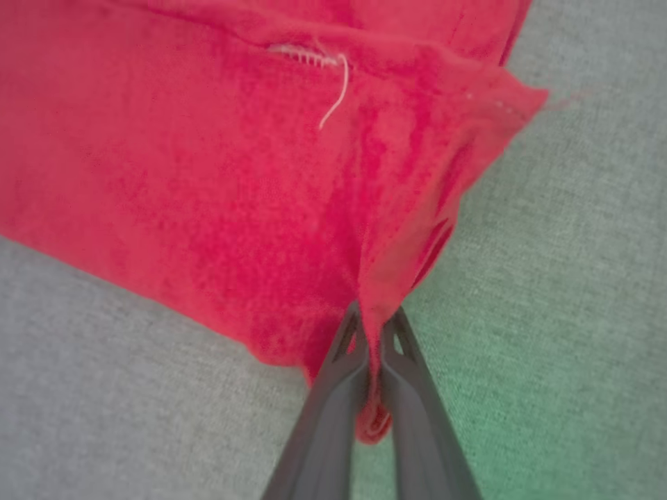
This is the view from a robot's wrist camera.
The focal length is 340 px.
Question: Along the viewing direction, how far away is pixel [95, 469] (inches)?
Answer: Depth: 4.5 inches.

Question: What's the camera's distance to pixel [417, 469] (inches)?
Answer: Maybe 2.1 inches.

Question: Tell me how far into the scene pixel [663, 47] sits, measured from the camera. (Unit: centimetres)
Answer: It's roughly 11.0 centimetres from the lens.

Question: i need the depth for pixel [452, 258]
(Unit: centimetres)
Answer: Maybe 10.6 centimetres.

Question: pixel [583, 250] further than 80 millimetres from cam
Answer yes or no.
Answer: Yes

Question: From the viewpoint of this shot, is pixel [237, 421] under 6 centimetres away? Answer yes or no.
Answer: No

